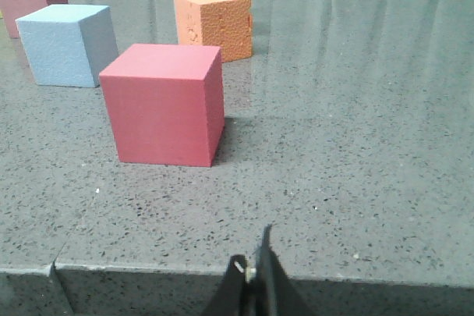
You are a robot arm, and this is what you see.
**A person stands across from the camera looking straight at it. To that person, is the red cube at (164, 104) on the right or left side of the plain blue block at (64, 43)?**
left

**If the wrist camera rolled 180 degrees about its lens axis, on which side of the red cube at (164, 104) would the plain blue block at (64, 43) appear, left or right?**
right

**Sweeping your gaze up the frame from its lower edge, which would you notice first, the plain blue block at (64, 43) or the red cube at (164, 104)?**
the red cube

